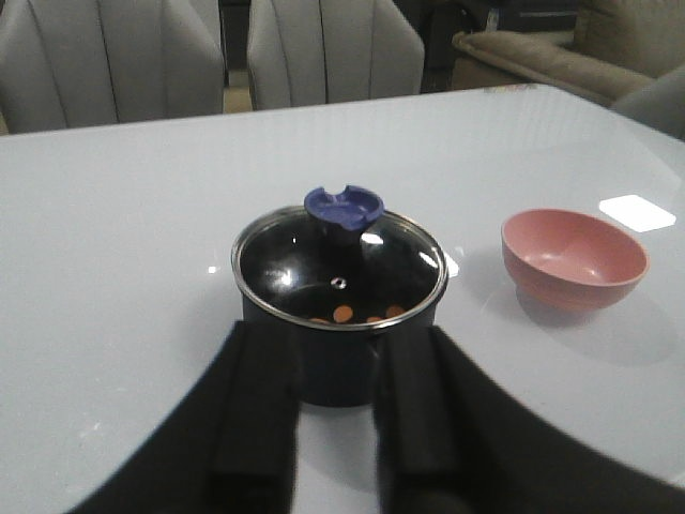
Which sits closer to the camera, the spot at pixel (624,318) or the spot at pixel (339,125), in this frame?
The spot at pixel (624,318).
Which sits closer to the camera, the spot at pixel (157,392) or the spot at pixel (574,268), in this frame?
The spot at pixel (157,392).
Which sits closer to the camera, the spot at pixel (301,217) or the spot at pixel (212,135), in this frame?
The spot at pixel (301,217).
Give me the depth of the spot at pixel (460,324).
48.6 cm.
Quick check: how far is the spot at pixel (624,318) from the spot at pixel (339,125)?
55.1 cm.
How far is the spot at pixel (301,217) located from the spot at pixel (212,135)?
43.5 cm.
